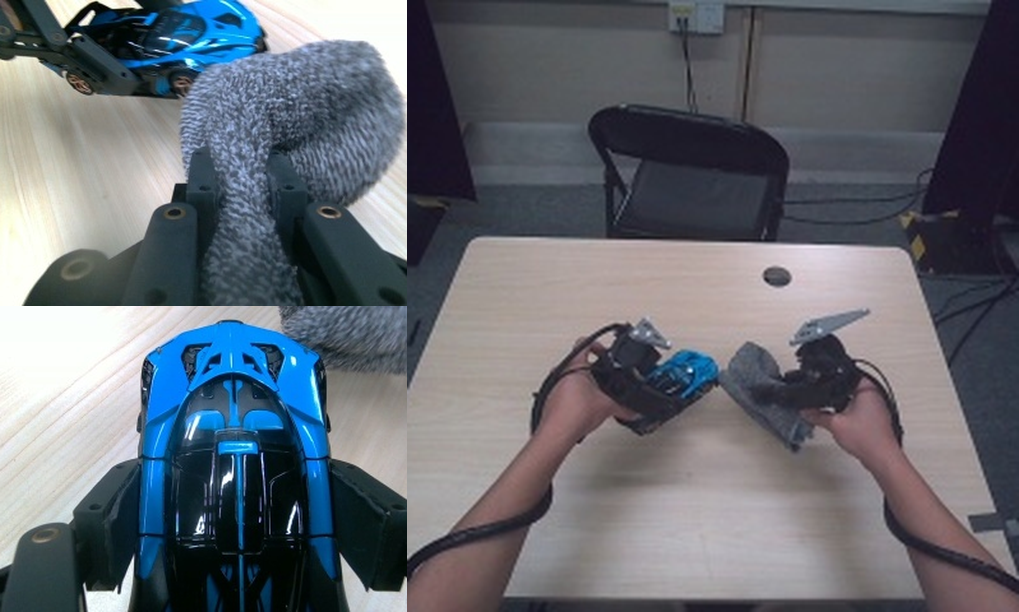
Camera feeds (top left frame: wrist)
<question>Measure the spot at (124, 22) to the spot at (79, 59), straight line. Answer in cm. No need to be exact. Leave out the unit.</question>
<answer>4</answer>
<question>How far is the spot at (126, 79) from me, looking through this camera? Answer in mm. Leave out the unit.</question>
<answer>156</answer>
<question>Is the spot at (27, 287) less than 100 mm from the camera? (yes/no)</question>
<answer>No.</answer>
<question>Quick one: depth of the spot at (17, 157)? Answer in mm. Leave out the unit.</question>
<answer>262</answer>
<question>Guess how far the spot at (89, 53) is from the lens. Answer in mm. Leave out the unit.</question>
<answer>148</answer>
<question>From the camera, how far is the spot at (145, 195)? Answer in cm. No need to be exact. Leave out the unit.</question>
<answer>21</answer>
